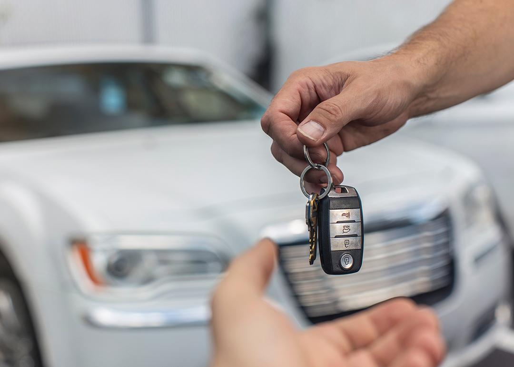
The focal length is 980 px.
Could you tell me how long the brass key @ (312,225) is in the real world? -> approximately 60 millimetres
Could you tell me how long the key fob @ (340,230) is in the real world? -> approximately 74 millimetres
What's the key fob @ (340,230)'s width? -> approximately 37 millimetres
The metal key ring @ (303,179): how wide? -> approximately 28 millimetres
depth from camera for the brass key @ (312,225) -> approximately 833 millimetres
